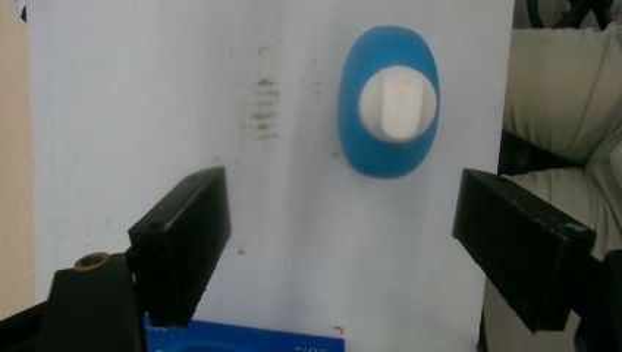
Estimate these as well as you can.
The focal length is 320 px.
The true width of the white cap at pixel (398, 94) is 0.032 m.
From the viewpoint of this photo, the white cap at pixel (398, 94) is 0.130 m away.
